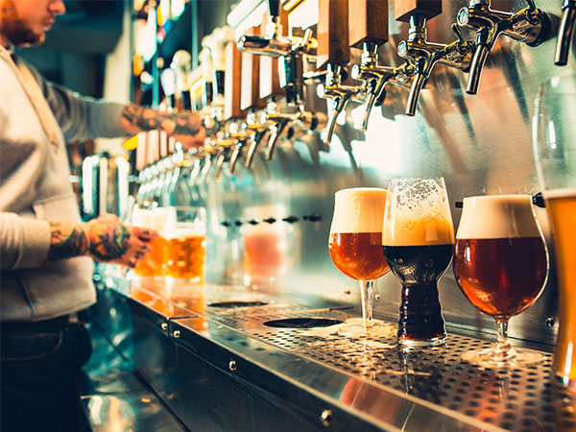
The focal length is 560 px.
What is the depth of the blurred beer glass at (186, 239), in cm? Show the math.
Endpoints: (184, 206), (184, 280)
Actual size ≈ 27.9 cm
Apparent size = 280 − 206 = 74 px
Distance = focal length × actual size / apparent size = 560 × 27.9 / 74 = 211.1 cm
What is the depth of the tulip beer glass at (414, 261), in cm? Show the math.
Endpoints: (418, 178), (418, 345)
Actual size ≈ 25.6 cm
Apparent size = 345 − 178 = 167 px
Distance = focal length × actual size / apparent size = 560 × 25.6 / 167 = 85.8 cm
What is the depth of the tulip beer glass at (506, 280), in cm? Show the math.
Endpoints: (500, 194), (500, 368)
Actual size ≈ 22.4 cm
Apparent size = 368 − 194 = 174 px
Distance = focal length × actual size / apparent size = 560 × 22.4 / 174 = 72.1 cm
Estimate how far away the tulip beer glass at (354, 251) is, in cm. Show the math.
Endpoints: (359, 187), (364, 333)
Actual size ≈ 25.4 cm
Apparent size = √((364 − 359)² + (333 − 187)²) = 146 px
Distance = focal length × actual size / apparent size = 560 × 25.4 / 146 = 97.4 cm
